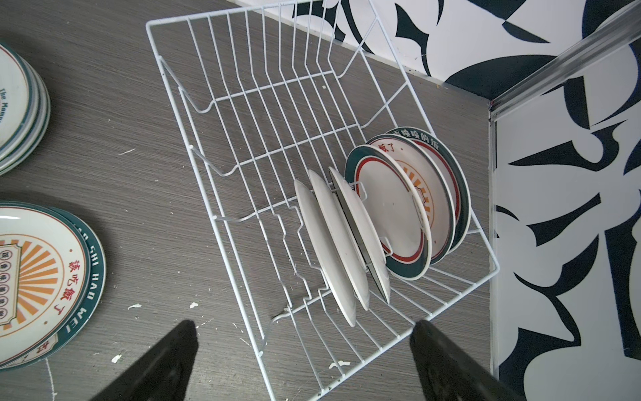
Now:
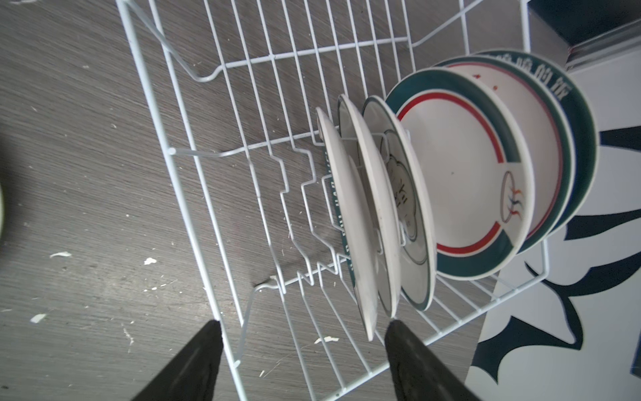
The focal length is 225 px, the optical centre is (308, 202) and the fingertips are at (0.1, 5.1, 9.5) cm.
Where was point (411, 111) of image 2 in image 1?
[362, 170]
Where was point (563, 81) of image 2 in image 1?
[433, 140]
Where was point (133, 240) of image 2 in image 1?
[182, 290]
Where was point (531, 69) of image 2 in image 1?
[419, 135]
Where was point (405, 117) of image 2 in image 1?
[360, 173]
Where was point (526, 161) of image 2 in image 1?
[413, 190]
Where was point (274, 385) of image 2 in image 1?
out of view
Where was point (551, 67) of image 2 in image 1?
[426, 134]
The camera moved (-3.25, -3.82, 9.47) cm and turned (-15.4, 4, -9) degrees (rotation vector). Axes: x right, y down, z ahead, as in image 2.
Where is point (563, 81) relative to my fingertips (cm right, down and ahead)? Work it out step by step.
In image 1: (433, 140)
Lens distortion: small
Without the rotation = (433, 140) rotated by (15.4, -4, 9) degrees = (438, 94)
Shift in x = 438 - 563 = -125 px
Pixels from centre = 438 - 308 = 130 px
Depth = (focal length · move right - pixels from centre · move ahead) / shift = (225 · (-3.25) - 130 · 9.47) / (-125) = (-731.25 - 1231.1) / (-125) = -1962.35 / (-125) = 15.7 cm
Right of the camera ≈ 17.9 cm
Down from the camera ≈ -7.9 cm
From the fingertips = (right, down, depth) - fingertips = (17.9, -7.9, 15.7) - (0.1, 5.1, 9.5) = (17.8, -13.0, 6.2) cm
Between the fingers? no
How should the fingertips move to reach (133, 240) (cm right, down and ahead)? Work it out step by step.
In image 1: (182, 290)
Lens distortion: small, but non-square pixels can throw off triangulation
Depth ≈ 23.6 cm
Right of the camera ≈ -18.4 cm
Down from the camera ≈ 3.7 cm
From the fingertips = (right, down, depth) - fingertips = (-18.4, 3.7, 23.6) - (0.1, 5.1, 9.5) = (-18.5, -1.4, 14.1) cm
Between the fingers? no
